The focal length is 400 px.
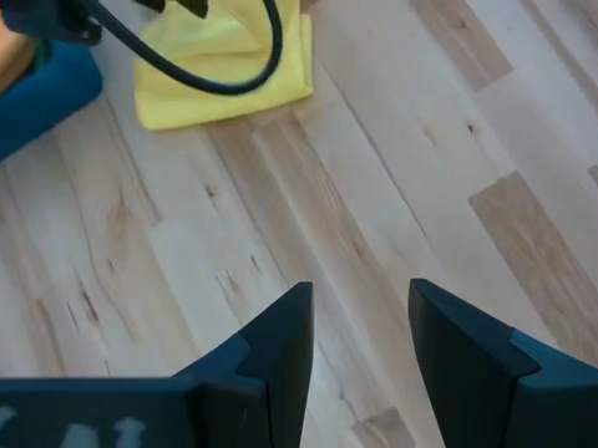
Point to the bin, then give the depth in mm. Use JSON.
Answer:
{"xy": [31, 106], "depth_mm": 382}

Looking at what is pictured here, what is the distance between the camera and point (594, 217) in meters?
0.296

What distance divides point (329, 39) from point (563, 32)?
0.197 m

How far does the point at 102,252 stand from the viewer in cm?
39.2

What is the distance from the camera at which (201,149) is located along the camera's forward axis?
0.383m

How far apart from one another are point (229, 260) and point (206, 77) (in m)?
0.162

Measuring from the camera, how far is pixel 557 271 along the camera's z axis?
0.297 meters

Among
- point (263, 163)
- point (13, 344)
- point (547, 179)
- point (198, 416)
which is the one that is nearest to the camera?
point (198, 416)

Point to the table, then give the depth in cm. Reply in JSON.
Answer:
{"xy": [358, 299], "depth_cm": 33.0}

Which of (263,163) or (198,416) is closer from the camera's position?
(198,416)

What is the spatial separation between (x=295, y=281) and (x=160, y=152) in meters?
0.182

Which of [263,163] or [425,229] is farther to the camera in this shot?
[263,163]

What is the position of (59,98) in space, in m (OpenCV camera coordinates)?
(-0.226, -0.118, 0.392)

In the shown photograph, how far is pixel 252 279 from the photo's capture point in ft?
1.161

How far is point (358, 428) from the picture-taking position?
31.6 centimetres

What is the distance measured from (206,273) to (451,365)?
310mm

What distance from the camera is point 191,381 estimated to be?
0.119 feet

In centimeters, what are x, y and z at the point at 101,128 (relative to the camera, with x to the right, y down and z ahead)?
(-19.6, -9.5, 41.2)

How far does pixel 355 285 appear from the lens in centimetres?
33.2
